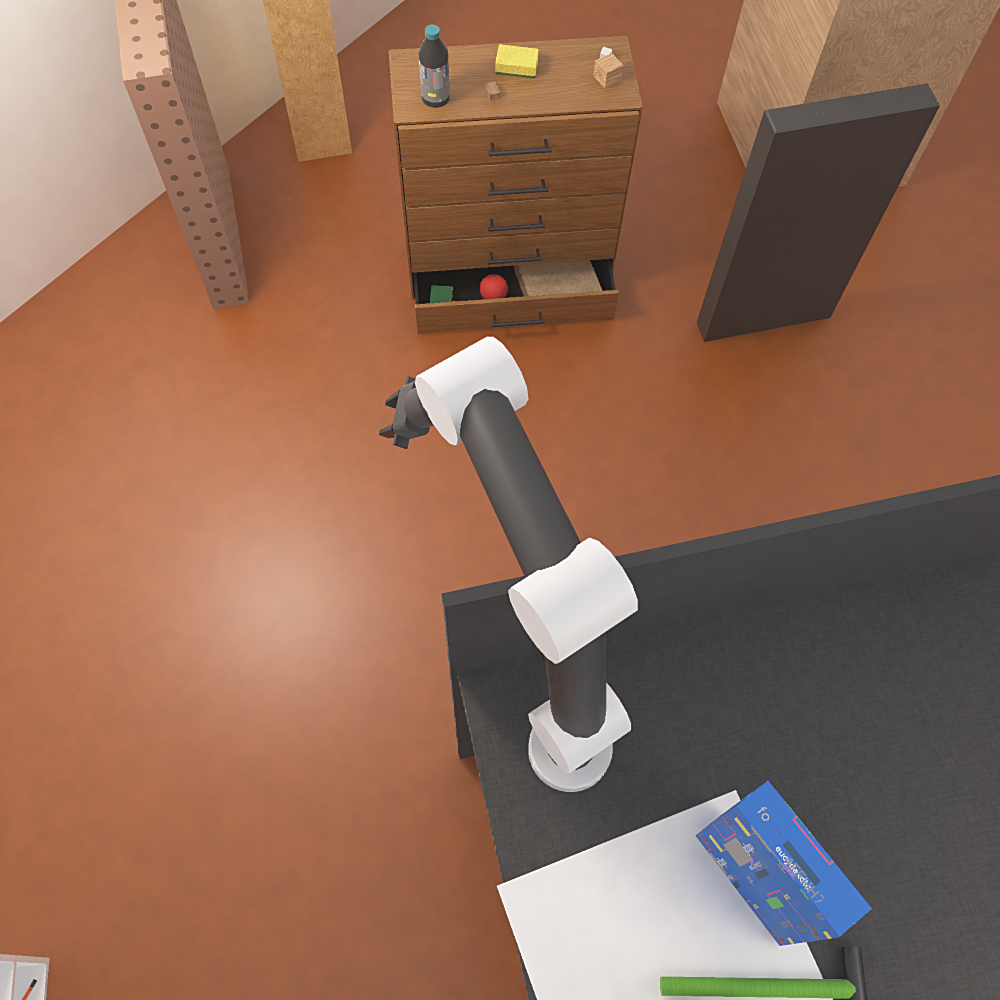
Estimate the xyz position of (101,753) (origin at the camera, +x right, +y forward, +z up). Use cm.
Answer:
(-88.7, 230.3, -56.4)

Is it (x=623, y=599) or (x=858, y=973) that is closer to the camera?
(x=623, y=599)

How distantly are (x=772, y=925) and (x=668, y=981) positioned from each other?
169 mm

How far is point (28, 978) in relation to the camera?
209.7cm

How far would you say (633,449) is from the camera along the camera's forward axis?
8.705ft

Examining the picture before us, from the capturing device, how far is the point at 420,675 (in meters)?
2.39

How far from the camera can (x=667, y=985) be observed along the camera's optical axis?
1.46 metres

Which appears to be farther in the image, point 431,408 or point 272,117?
point 272,117

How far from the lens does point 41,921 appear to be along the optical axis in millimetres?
2154

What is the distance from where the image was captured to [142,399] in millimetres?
2695

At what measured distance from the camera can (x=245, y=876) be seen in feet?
7.21

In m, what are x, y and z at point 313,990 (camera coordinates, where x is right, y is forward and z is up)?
(-0.380, 2.106, -0.999)

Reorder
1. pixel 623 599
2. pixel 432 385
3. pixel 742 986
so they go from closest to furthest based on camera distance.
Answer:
pixel 623 599, pixel 432 385, pixel 742 986

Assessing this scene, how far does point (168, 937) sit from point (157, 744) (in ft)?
1.33

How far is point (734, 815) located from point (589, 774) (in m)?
0.28

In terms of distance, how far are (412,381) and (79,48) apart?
1623mm

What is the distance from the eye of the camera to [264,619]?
8.014 ft
